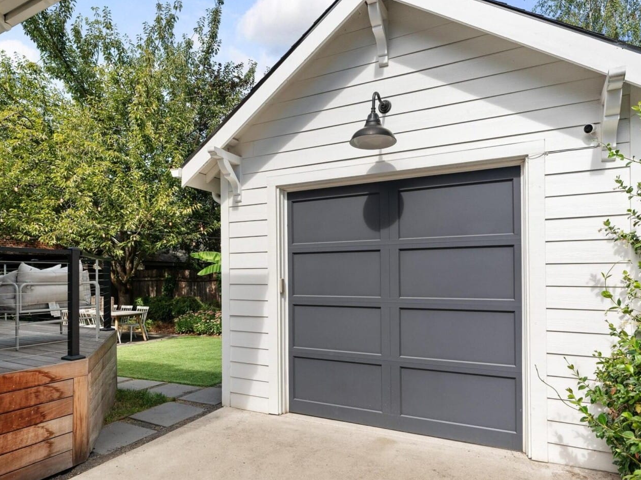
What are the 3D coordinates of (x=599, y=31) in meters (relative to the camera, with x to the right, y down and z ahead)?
(8.14, -6.11, 12.83)

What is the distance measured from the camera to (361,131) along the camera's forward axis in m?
3.51

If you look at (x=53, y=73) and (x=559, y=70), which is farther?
(x=53, y=73)

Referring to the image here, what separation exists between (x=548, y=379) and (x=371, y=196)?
7.03ft

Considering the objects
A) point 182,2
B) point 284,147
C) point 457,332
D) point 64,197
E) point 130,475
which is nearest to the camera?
point 130,475

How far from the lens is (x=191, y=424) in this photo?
13.5 ft

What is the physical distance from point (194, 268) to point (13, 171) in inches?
197

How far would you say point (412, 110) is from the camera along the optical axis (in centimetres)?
391

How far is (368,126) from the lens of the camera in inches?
139

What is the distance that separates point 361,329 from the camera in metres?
4.18

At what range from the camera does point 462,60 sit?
373 cm

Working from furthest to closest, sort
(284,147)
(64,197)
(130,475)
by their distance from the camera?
(64,197), (284,147), (130,475)

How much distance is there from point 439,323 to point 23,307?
354 cm

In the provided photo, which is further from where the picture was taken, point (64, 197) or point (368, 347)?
point (64, 197)

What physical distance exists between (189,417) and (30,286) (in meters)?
2.03

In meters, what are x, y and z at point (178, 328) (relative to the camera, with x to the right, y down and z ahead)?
(-3.78, 2.35, 11.06)

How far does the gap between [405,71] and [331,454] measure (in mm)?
3410

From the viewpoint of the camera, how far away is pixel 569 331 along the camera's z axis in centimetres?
330

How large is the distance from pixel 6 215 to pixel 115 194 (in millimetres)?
2766

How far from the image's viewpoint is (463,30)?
3.71 metres

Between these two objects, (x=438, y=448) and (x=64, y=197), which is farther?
(x=64, y=197)

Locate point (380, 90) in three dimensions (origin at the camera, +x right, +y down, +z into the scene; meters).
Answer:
(0.56, -1.41, 4.04)

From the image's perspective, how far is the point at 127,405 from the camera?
15.5ft
